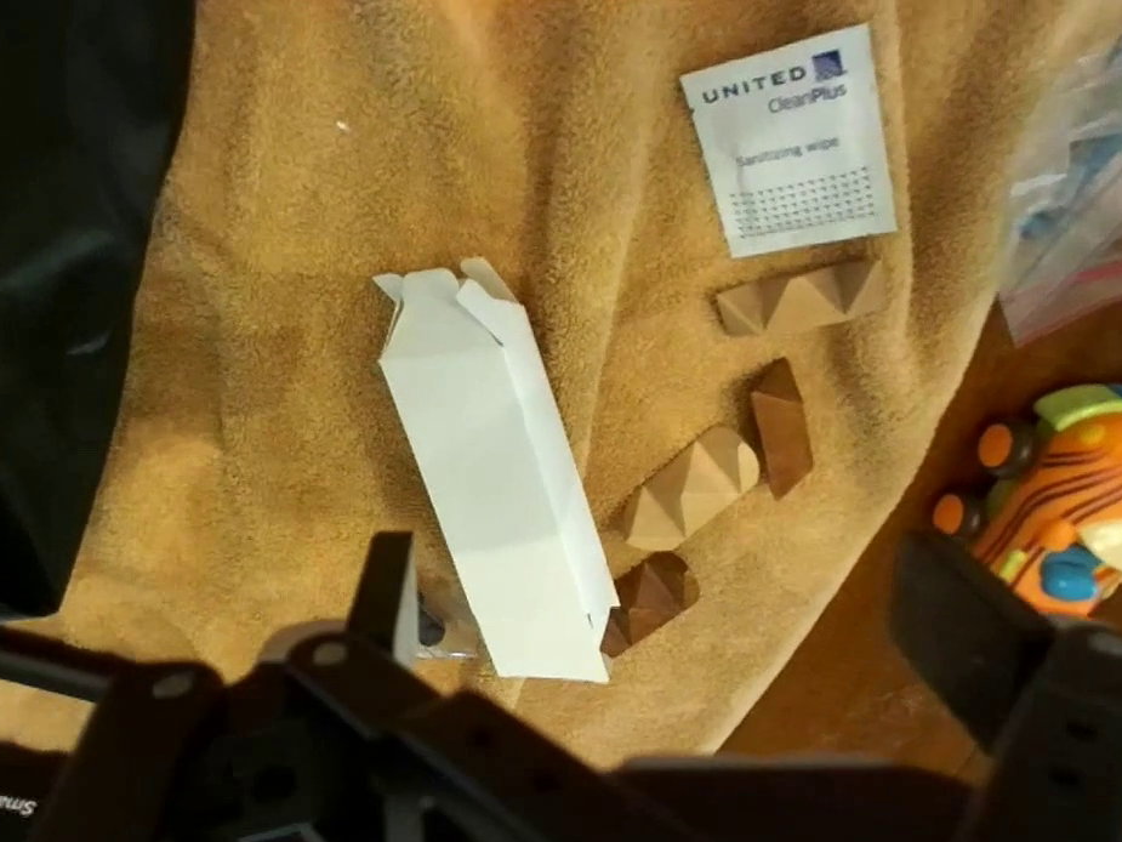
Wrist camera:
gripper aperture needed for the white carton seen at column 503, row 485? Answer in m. 0.060 m.
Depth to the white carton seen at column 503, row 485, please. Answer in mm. 347 mm.
